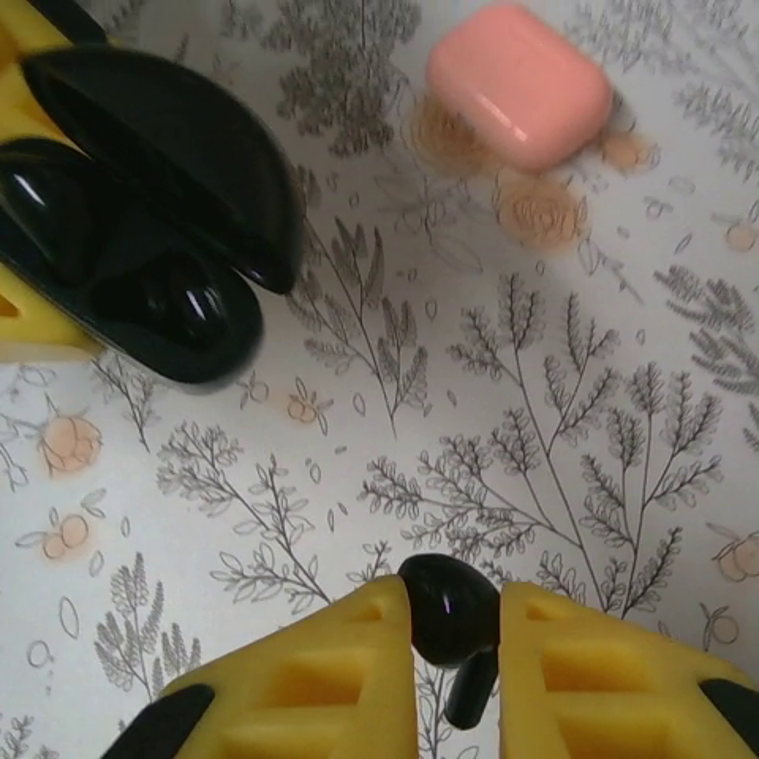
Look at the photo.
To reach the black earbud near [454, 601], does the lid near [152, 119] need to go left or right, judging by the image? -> right
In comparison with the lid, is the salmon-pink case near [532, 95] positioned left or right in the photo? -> right
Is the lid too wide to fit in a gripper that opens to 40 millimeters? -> no
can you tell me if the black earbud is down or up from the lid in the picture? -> down
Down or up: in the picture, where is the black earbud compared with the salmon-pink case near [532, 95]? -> down
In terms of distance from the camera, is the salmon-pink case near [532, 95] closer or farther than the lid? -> farther
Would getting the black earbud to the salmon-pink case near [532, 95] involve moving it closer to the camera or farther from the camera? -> farther
